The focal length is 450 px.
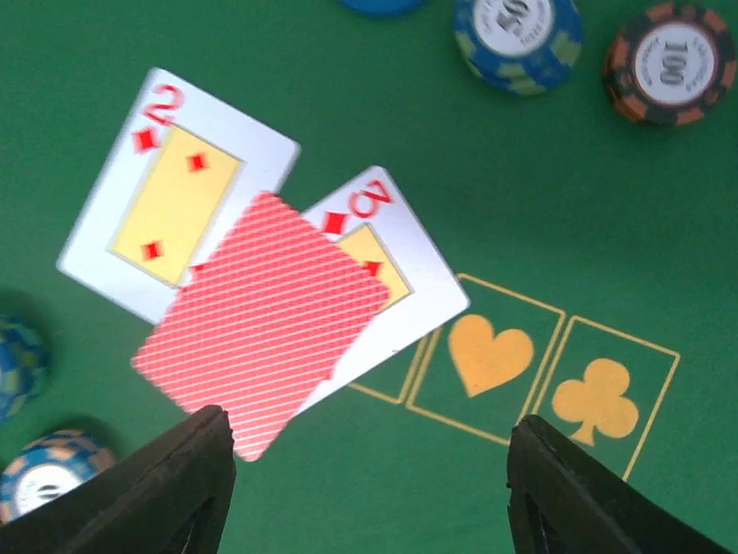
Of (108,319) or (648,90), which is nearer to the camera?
(648,90)

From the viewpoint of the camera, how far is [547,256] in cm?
16.7

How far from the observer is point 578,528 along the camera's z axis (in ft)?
0.208

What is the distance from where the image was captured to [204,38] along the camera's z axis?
0.556 feet

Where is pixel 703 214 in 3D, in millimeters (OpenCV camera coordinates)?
(122, -23, 163)

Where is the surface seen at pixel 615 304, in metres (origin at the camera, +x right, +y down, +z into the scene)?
(0.091, 0.010, 0.166)

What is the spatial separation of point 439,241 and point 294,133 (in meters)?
0.068

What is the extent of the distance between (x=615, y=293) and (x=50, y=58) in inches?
9.19

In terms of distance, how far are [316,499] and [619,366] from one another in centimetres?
12.7

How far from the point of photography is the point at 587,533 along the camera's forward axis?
2.40 inches

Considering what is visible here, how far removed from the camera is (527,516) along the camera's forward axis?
0.083m

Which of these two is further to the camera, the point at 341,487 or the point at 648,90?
the point at 341,487

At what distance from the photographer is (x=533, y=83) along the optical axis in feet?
0.515

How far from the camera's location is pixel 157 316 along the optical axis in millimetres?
177

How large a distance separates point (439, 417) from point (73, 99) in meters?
0.188

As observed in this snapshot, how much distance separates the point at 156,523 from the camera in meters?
0.064

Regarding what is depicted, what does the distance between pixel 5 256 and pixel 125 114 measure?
0.075 metres

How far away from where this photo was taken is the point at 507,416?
0.562 ft

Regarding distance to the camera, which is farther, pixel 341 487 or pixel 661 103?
pixel 341 487

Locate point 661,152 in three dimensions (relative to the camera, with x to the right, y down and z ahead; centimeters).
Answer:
(10.6, -4.5, 16.2)

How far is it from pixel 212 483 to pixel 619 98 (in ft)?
0.554
